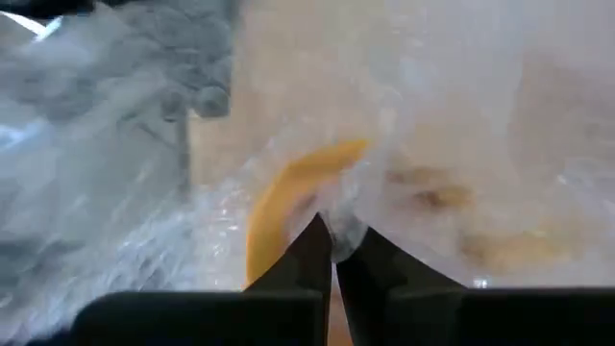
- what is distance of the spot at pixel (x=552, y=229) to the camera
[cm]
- 16.3 centimeters
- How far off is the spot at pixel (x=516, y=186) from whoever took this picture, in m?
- 0.177 meters
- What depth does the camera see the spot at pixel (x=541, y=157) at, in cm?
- 17.6 centimeters
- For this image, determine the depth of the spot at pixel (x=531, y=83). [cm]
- 19.2 centimeters
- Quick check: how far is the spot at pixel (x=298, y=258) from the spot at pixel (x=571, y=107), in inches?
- 7.7 inches
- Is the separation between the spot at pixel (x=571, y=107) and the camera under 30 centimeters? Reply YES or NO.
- YES
